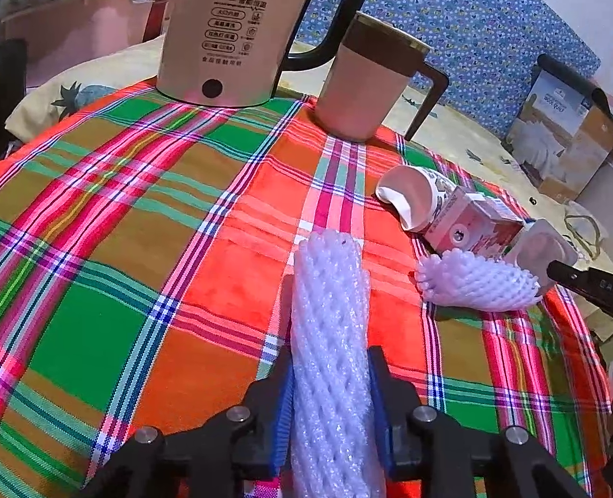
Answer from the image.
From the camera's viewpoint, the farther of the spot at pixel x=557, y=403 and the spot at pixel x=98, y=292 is the spot at pixel x=557, y=403.
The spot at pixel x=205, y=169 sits 19.6 cm from the camera.
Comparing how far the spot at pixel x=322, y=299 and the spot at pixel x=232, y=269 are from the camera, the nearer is the spot at pixel x=322, y=299.
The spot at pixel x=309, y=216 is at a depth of 19.6 cm.
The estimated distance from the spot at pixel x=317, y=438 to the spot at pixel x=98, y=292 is 10.7 cm.
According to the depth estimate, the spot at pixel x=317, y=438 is 7.9 cm from the camera.
